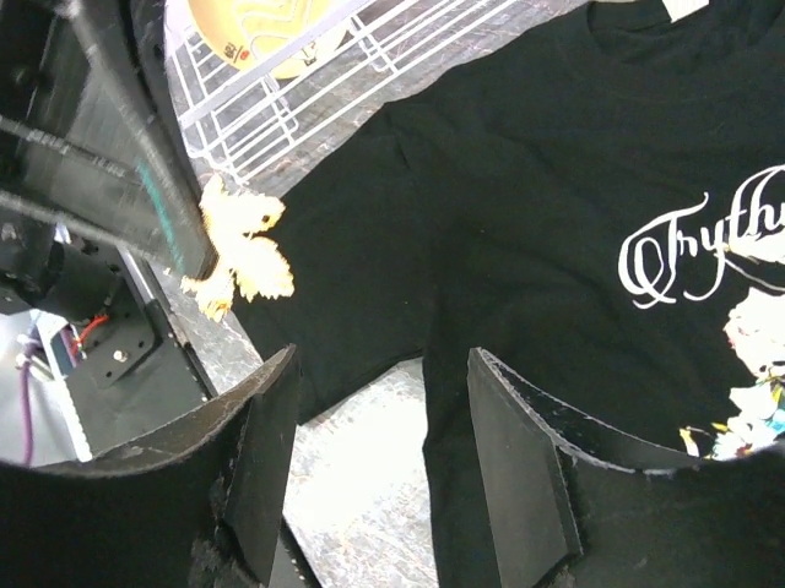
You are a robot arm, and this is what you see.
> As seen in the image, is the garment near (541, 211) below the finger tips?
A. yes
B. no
B. no
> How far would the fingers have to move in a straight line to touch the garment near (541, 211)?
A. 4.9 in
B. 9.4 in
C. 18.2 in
B. 9.4 in
